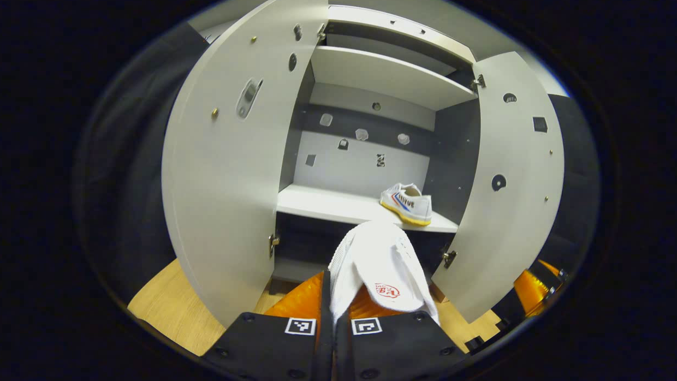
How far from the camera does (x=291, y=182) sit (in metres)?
0.618

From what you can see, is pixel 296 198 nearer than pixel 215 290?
No

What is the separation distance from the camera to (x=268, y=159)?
0.850 feet

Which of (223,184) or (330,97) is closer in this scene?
(223,184)

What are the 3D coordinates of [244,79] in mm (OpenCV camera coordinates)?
(-92, -127, 121)

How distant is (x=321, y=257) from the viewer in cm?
50.0

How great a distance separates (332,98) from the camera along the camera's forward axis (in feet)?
1.918

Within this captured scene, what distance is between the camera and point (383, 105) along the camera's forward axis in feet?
1.947

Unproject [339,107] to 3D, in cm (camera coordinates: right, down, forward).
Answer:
(0.7, -36.2, 60.0)

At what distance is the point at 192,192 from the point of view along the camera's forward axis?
0.326ft

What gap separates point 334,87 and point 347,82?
0.190 feet

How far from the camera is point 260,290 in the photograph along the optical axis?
289mm

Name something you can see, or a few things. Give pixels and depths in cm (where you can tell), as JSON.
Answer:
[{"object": "open shoe cabinet", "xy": [366, 79], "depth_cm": 49.6}, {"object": "white shoe", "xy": [380, 265]}, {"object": "wooden floor", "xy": [164, 309]}]

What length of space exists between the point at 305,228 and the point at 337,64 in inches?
26.63

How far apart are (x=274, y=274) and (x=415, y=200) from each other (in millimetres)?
399

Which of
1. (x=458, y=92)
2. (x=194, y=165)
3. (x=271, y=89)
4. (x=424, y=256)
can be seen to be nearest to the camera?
(x=194, y=165)

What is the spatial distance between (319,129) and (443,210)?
0.560 metres

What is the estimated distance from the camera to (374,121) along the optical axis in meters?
0.619
